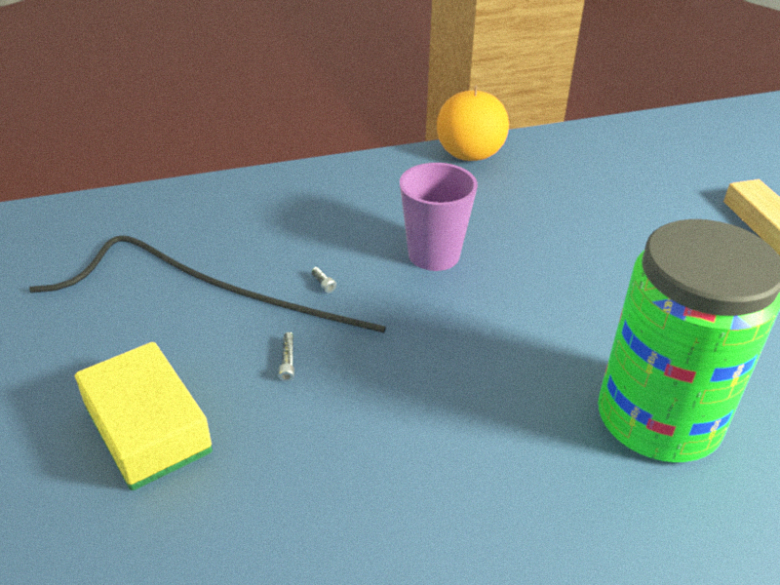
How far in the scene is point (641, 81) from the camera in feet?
10.415

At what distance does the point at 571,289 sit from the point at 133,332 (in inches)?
14.69

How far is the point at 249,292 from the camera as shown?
26.68 inches

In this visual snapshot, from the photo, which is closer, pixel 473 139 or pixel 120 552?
pixel 120 552

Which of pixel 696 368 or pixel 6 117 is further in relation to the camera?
pixel 6 117

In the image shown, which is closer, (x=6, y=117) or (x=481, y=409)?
(x=481, y=409)

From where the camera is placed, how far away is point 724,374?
0.492 meters

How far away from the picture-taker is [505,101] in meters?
2.063

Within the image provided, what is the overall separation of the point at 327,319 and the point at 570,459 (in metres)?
0.228

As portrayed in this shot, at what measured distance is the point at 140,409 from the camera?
536mm

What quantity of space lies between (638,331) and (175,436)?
1.008ft

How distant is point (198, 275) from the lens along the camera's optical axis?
69.6cm

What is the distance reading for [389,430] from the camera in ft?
1.875

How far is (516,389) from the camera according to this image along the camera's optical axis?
0.604m

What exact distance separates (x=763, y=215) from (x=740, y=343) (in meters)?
0.324

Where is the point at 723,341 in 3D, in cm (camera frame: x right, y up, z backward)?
(19.8, -2.9, -47.2)

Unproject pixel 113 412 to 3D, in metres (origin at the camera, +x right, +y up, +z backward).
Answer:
(-0.185, -0.081, -0.533)
